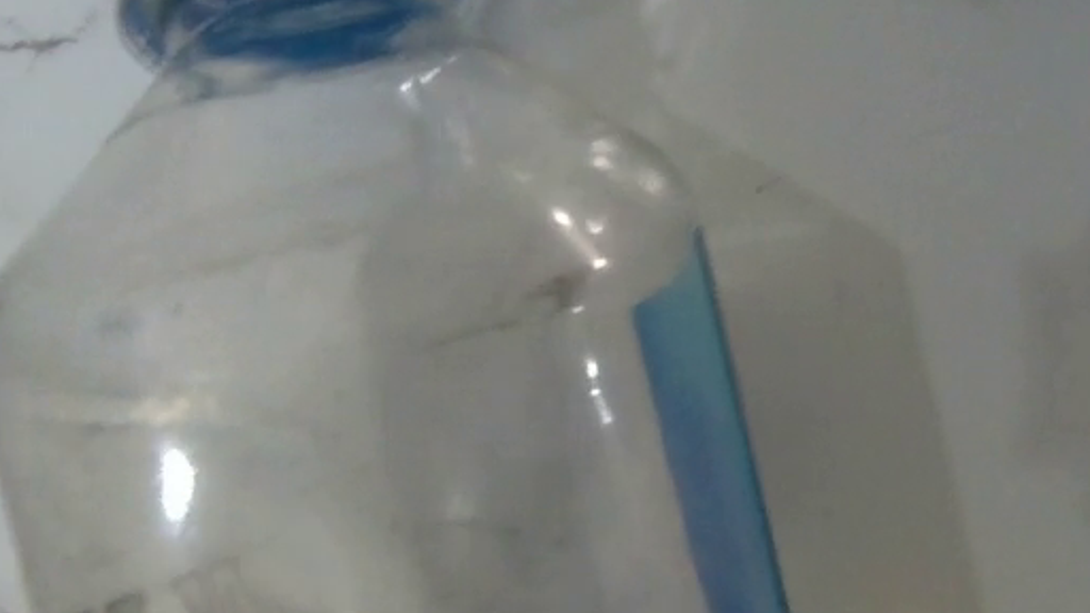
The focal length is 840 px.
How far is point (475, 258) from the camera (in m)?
0.099
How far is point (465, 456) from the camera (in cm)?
10.2
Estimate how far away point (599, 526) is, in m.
0.102
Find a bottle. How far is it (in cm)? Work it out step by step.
Pixel: (369, 439)
Endpoints: (15, 527), (729, 365)
Span in the image = √((729 − 15)² + (527 − 365)²) = 732 px
Actual span ≈ 9.4 cm
Distance from the camera = focal length × actual span / span in the image = 840 × 9.4 / 732 = 10.8 cm
